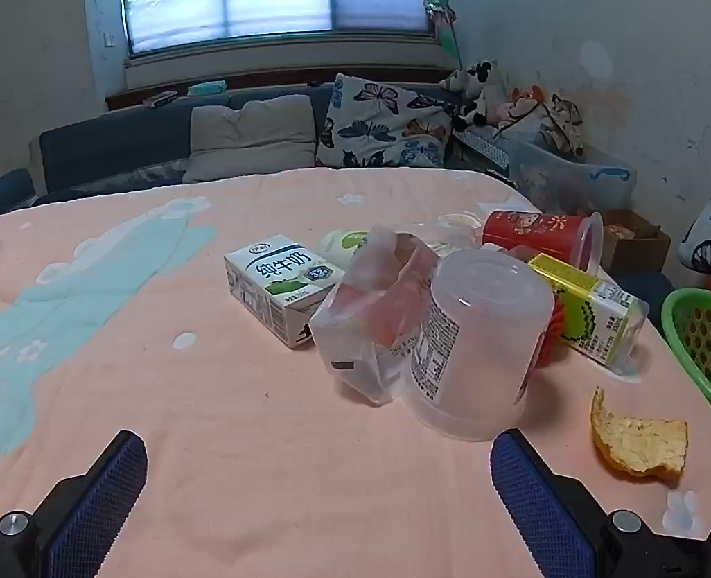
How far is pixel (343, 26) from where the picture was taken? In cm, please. 245.8 cm.
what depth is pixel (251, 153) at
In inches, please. I'd say 71.3 in.
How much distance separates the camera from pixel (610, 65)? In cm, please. Close to 115.4 cm.
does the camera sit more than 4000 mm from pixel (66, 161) no
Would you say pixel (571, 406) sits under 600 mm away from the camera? yes
